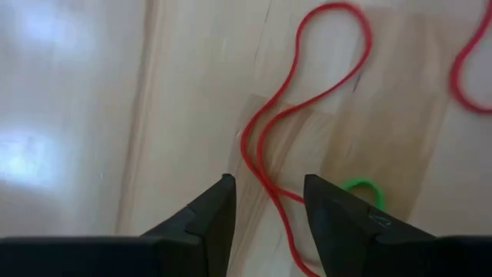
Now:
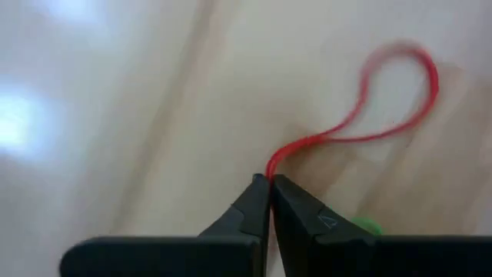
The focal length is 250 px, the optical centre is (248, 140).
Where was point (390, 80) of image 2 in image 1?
[327, 35]
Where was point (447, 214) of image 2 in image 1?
[404, 147]
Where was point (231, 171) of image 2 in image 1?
[205, 151]
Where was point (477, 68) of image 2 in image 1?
[403, 5]
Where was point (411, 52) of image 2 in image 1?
[340, 5]
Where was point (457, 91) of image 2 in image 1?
[390, 31]
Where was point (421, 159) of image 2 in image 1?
[370, 102]
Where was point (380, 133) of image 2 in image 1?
[328, 86]
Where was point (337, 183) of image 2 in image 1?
[299, 141]
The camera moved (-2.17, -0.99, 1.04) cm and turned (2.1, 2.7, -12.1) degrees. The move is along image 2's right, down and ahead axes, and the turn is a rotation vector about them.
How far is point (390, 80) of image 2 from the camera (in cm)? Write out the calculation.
In image 1: (327, 35)
Lens distortion: small
Corrected for the turn = (327, 35) rotated by (-2.1, -2.7, 12.1) degrees = (332, 64)
Parallax in x = 332 - 390 = -58 px
Pixels from centre = 332 - 248 = 84 px
Depth = (focal length * move right - pixels from centre * move ahead) / parallax = (250 * (-2.17) - 84 * 1.04) / (-58) = (-542.5 - 87.36) / (-58) = -629.86 / (-58) = 10.9 cm
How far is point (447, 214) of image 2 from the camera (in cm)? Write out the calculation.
In image 1: (404, 147)
Lens distortion: small
Corrected for the turn = (404, 147) rotated by (-2.1, -2.7, 12.1) degrees = (383, 186)
Parallax in x = 383 - 447 = -64 px
Pixels from centre = 383 - 248 = 135 px
Depth = (focal length * move right - pixels from centre * move ahead) / parallax = (250 * (-2.17) - 135 * 1.04) / (-64) = (-542.5 - 140.4) / (-64) = -682.9 / (-64) = 10.7 cm
